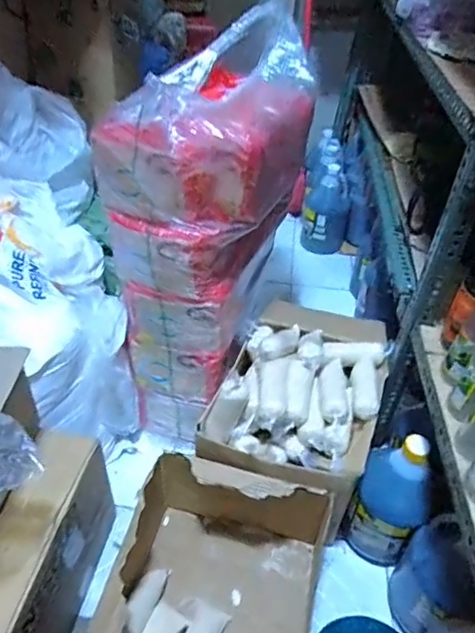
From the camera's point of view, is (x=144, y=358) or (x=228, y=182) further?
(x=144, y=358)

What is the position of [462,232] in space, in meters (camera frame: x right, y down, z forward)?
(0.336, -0.125, 0.733)

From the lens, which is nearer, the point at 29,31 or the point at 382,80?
the point at 29,31

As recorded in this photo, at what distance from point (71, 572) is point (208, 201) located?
0.621 m

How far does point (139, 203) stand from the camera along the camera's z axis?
31.68 inches

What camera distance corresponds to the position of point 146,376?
992mm

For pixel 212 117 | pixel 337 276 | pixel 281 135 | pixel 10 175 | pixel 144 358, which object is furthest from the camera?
pixel 337 276

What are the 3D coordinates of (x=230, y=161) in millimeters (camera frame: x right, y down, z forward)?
(-11, -238, 751)

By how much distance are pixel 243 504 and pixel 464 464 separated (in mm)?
507

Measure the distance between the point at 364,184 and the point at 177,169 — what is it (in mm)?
1041

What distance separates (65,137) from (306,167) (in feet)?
2.947

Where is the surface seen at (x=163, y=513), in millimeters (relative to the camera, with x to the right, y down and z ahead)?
(-142, 380, 938)

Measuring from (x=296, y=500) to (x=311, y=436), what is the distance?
253 millimetres

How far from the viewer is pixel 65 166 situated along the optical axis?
1.260 meters

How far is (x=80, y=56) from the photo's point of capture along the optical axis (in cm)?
135.8

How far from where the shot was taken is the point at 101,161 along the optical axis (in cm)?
78.6

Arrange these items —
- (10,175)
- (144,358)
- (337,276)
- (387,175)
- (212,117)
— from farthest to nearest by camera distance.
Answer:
1. (337,276)
2. (387,175)
3. (10,175)
4. (144,358)
5. (212,117)

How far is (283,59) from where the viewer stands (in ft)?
3.205

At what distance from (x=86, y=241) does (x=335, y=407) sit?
68.3cm

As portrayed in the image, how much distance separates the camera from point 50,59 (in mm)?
1289

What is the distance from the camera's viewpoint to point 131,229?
842 mm

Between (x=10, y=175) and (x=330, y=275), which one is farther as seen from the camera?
(x=330, y=275)

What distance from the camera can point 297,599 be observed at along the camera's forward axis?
891 millimetres
